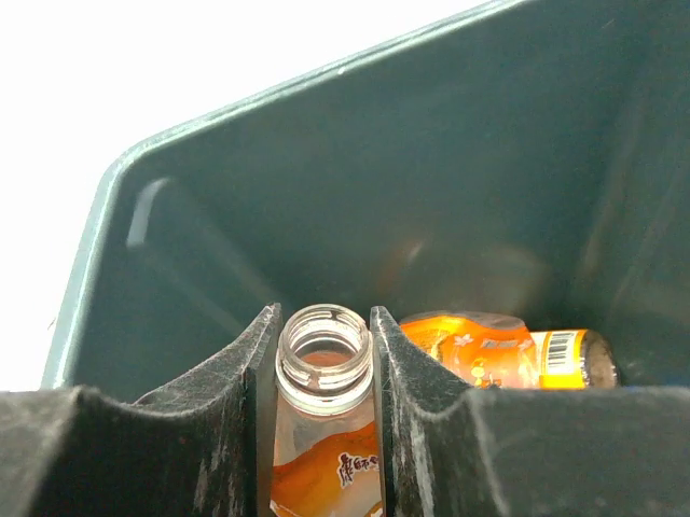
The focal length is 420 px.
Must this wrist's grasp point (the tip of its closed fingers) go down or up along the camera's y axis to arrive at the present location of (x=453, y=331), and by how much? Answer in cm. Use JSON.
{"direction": "down", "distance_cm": 3.3}

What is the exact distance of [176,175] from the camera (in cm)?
19.1

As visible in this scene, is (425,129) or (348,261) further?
(348,261)

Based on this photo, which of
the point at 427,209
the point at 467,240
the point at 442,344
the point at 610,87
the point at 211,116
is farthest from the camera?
the point at 442,344

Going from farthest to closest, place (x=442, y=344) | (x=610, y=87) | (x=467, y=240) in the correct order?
(x=442, y=344) > (x=467, y=240) > (x=610, y=87)

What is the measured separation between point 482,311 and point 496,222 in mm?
92

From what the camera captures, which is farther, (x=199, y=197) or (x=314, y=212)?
(x=314, y=212)

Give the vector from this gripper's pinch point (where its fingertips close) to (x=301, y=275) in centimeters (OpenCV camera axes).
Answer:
(-2.3, -1.1, 10.8)

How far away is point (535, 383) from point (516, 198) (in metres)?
0.14

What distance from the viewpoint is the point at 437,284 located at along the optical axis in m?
0.31

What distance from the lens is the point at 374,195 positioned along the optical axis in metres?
0.24

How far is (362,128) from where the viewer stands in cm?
20.7

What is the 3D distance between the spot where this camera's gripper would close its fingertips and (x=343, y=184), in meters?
0.10

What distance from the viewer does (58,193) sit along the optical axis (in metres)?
0.47

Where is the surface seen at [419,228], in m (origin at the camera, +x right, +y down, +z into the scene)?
(0.045, -0.020, 0.264)

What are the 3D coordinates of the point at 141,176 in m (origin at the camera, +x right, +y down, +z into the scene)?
(-0.088, -0.036, 0.178)

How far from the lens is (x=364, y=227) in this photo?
251 millimetres

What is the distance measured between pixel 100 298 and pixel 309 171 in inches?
4.43

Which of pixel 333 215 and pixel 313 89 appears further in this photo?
pixel 333 215

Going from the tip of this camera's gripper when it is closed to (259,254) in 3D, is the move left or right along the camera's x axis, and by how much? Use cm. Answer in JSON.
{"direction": "left", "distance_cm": 4.3}

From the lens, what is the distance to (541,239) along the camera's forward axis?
0.29 metres

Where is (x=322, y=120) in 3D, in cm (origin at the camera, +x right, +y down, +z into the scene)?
(-1.2, -6.7, 19.9)

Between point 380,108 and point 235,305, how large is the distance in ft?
0.40

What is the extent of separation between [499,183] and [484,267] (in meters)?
0.07

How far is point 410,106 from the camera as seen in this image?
0.20 metres

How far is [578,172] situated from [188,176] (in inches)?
8.49

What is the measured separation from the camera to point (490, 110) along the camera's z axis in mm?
217
